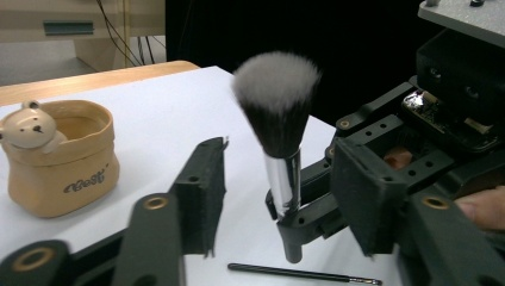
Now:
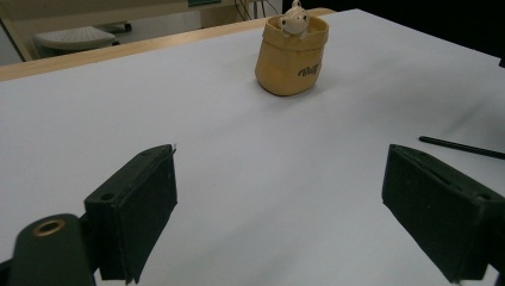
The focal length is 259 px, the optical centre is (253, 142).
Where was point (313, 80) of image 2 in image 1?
[104, 187]
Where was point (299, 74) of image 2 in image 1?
[67, 190]
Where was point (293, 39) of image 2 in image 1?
[34, 153]
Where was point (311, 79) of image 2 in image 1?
[96, 189]
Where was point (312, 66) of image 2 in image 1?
[90, 176]
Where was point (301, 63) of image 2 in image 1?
[65, 178]
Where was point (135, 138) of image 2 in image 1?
out of view
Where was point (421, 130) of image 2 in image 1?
[235, 248]
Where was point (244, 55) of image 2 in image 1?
hidden
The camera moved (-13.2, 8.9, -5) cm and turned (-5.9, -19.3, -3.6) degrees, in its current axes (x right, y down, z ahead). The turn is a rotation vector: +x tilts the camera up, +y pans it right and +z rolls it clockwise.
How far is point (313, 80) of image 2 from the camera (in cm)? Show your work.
Match in image 1: (104, 187)
Lens distortion: small
Corrected for the turn = (104, 187) rotated by (5.9, 19.3, 3.6) degrees = (204, 150)
Parallax in x = 204 − 313 = -109 px
Pixels from centre = 204 − 253 = -49 px
Depth = (focal length × move right − pixels from centre × move ahead) ÷ parallax = (259 × (-13.2) − (-49) × (-5)) ÷ (-109) = (-3418.8 − 245) ÷ (-109) = -3663.8 ÷ (-109) = 33.6 cm
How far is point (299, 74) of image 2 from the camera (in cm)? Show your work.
Match in image 1: (67, 190)
Lens distortion: small
Corrected for the turn = (67, 190) rotated by (5.9, 19.3, 3.6) degrees = (177, 150)
Parallax in x = 177 − 299 = -122 px
Pixels from centre = 177 − 253 = -76 px
Depth = (focal length × move right − pixels from centre × move ahead) ÷ parallax = (259 × (-13.2) − (-76) × (-5)) ÷ (-122) = (-3418.8 − 380) ÷ (-122) = -3798.8 ÷ (-122) = 31.1 cm
